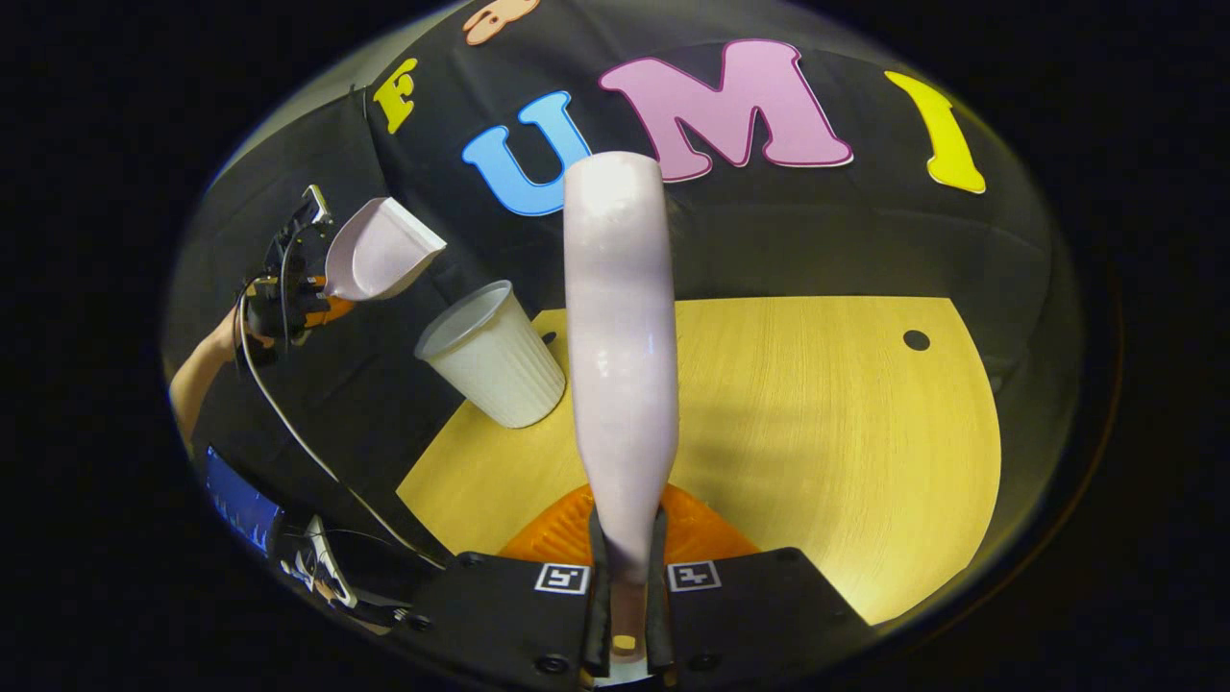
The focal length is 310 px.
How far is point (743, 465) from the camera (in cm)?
32.0
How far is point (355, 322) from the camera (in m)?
0.603
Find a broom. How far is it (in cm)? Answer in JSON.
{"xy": [622, 355], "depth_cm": 9.1}
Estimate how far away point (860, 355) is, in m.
0.363
